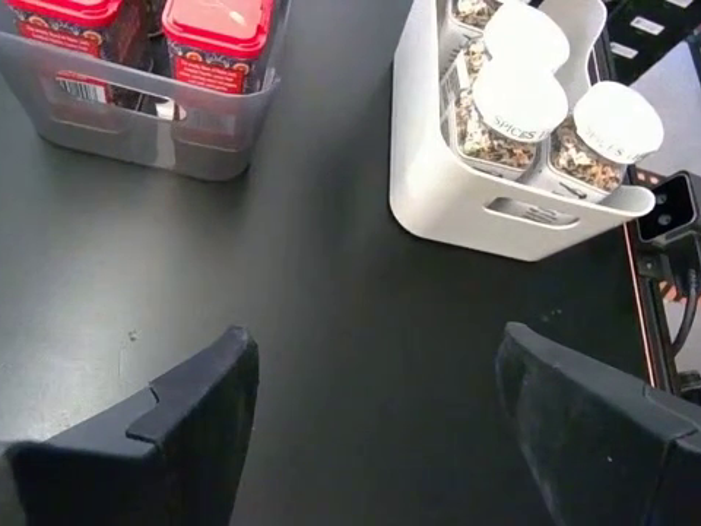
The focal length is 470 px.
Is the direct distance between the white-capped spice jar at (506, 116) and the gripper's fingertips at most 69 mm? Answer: No.
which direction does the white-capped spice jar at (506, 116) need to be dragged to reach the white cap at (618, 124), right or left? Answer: Right.
